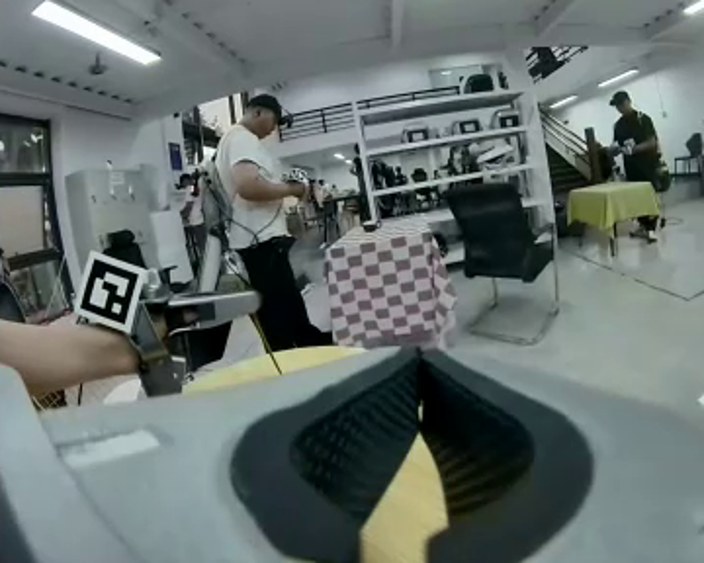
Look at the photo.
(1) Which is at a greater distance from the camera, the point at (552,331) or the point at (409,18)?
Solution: the point at (409,18)
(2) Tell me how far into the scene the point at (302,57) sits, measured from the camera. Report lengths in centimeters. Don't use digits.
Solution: three hundred fourteen centimetres
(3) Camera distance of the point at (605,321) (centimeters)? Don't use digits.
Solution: one hundred fifty-five centimetres
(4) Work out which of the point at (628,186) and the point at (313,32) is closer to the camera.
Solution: the point at (628,186)
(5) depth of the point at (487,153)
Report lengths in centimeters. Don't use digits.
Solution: two hundred seventy-six centimetres
